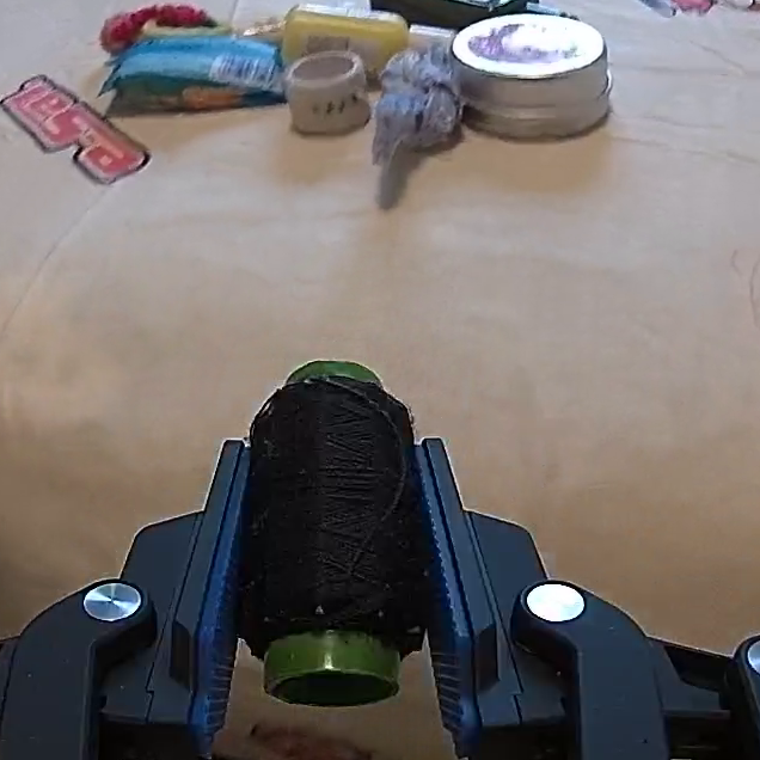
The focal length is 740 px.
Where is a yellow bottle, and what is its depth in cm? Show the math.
Location: (316, 26)
Opposite edges: (283, 29), (404, 49)
Size in pixels = √((404 - 283)² + (49 - 29)²) = 123 px
True size ≈ 5.6 cm
Depth = focal length × true size / size in pixels = 740 × 5.6 / 123 = 33.7 cm
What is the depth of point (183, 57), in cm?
33.8
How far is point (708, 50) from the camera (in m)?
0.325
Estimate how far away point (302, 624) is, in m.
0.091
